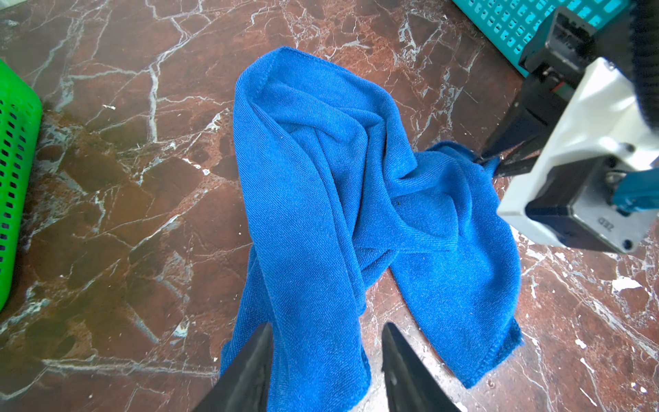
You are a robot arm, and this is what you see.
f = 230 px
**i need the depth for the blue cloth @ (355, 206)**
It's roughly 18.8 cm from the lens.

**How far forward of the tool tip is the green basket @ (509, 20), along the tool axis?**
23.2 cm along the approach axis.

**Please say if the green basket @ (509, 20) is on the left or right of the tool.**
Right, as far as I can tell.

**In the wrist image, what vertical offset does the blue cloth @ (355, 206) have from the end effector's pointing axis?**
0.2 cm up relative to the gripper axis.

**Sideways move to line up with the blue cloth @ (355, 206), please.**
Roughly 2.4 cm to the right for the blue cloth @ (355, 206).

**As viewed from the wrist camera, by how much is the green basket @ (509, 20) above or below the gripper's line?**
Go 14.0 cm up.

